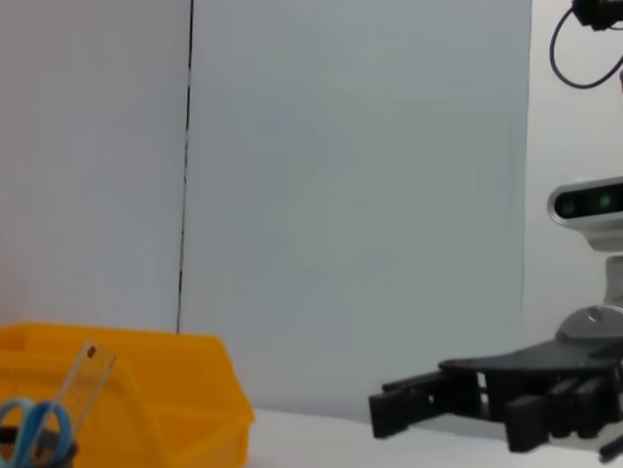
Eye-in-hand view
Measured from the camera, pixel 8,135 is 0.638 m away.
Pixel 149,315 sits 0.872 m from the camera.
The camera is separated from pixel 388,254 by 0.869 m.
